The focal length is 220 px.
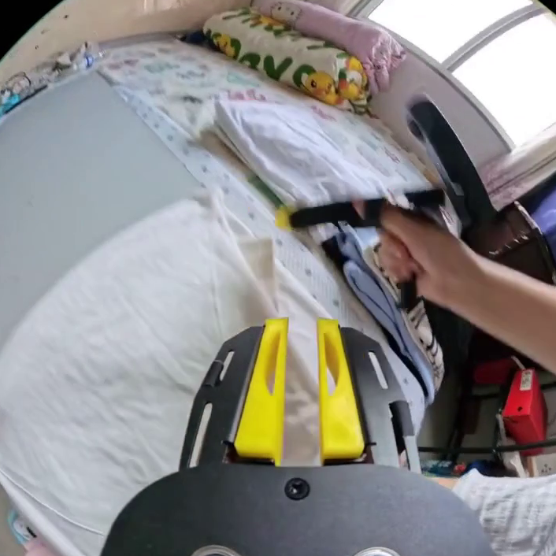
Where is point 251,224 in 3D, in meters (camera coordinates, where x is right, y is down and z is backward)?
(-0.049, -0.099, -0.403)

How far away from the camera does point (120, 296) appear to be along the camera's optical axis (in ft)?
0.783

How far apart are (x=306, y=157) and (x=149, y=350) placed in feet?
1.634

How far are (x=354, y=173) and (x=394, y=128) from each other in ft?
4.124

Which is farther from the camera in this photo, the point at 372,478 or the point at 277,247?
the point at 277,247

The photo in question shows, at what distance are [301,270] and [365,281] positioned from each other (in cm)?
13.0

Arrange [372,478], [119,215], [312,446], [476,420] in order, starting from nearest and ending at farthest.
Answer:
[372,478]
[312,446]
[119,215]
[476,420]

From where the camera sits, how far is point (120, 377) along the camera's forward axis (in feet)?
0.671

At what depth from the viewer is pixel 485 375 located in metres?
0.802

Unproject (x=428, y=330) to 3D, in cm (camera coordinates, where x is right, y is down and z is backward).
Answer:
(32.6, 10.3, -39.8)

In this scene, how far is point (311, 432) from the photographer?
247 millimetres

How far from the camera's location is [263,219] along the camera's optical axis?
420 mm

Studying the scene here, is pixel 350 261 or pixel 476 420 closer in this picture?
pixel 350 261

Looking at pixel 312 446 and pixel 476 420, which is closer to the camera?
pixel 312 446

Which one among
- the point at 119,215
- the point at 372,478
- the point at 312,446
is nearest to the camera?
the point at 372,478

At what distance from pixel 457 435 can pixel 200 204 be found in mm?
2096

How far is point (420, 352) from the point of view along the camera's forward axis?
1.318 feet

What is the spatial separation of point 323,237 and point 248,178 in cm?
20.9

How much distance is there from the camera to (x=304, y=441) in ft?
0.783

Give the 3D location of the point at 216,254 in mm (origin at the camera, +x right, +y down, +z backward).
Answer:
(-96, -38, -343)

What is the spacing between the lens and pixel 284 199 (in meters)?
0.455

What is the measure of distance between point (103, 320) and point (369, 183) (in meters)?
0.633

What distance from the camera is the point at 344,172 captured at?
0.505m
